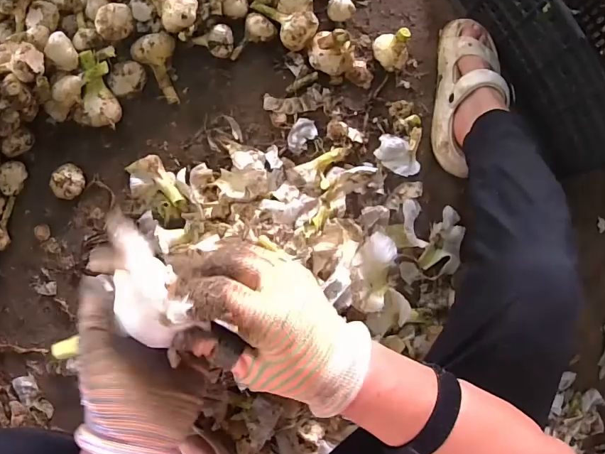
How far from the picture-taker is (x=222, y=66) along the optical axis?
62.3 cm

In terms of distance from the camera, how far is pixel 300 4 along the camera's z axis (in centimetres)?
59.3

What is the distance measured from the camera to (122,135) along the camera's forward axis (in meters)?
0.607

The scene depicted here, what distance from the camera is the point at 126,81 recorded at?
579 millimetres

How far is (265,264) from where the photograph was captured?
250 mm

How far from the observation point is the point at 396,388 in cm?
27.3

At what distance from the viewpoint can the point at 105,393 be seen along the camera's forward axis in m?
0.232

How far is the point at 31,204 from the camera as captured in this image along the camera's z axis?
1.907ft

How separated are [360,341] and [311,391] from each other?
4.7cm

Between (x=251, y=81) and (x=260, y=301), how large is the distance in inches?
18.57

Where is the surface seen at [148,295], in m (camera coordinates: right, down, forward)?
(-0.088, 0.040, 0.240)

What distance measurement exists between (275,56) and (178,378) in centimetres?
51.0

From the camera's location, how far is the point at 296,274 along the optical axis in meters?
0.272

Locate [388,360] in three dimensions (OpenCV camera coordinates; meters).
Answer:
(0.062, 0.089, 0.286)

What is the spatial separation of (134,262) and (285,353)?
99 mm

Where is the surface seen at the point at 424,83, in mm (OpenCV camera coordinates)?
(208, -223, 663)
